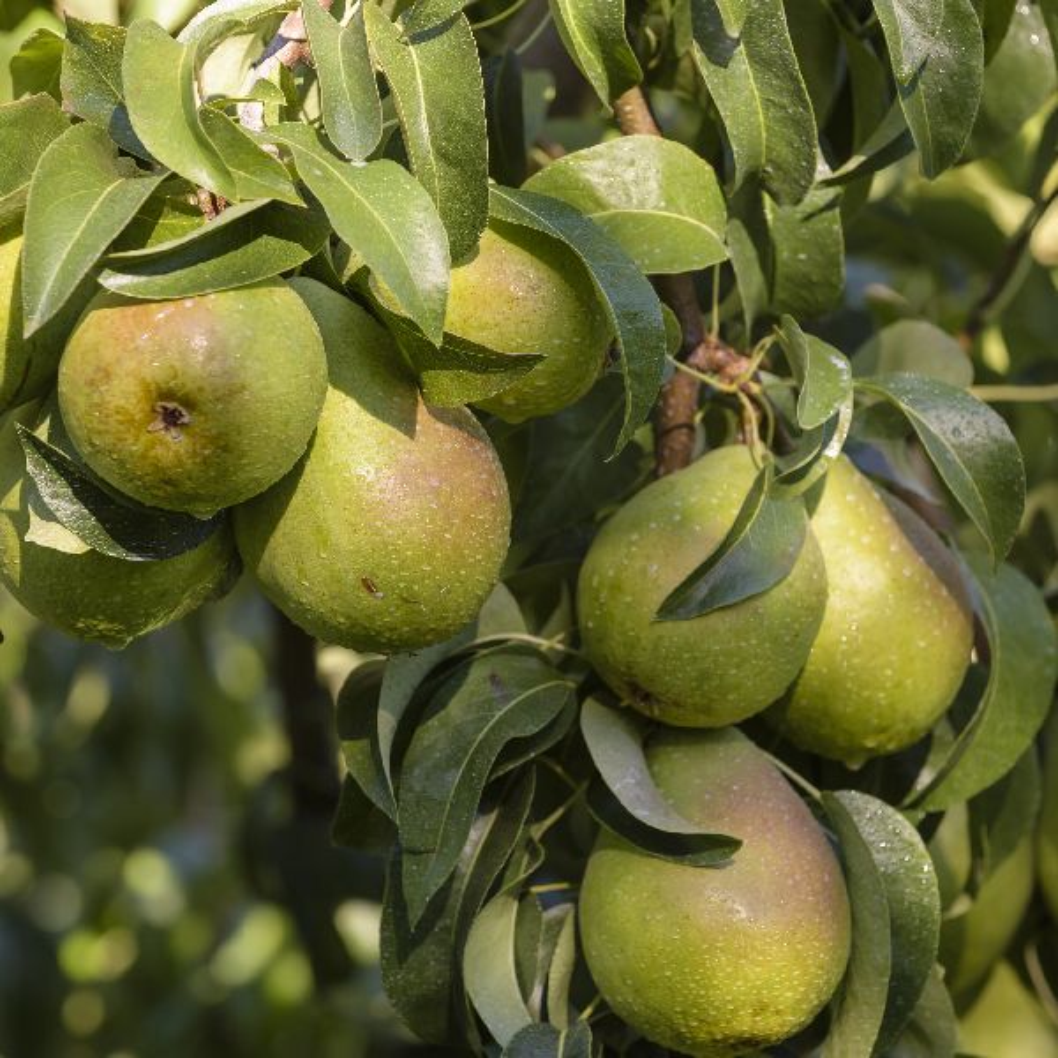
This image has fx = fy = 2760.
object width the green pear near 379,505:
65mm
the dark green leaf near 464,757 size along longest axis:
77mm
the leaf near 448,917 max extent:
77mm
